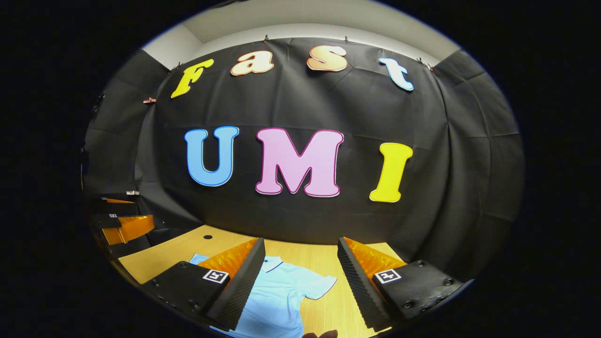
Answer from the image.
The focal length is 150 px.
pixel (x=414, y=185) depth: 0.573 m
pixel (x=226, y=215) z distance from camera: 0.684 m
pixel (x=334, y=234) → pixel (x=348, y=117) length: 0.600 m
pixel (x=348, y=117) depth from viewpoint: 0.563 m
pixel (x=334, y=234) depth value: 0.651 m
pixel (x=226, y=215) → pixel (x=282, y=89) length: 0.733 m
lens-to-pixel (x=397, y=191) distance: 0.586 m
